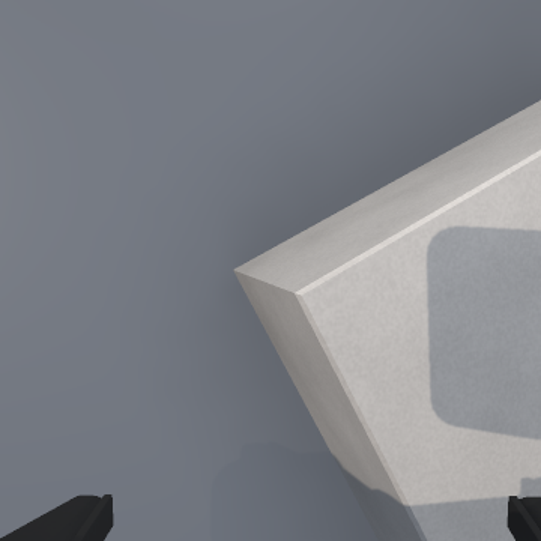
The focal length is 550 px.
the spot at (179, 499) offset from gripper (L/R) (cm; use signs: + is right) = -3.5
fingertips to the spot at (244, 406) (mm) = 57
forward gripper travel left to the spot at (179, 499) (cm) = 4.7
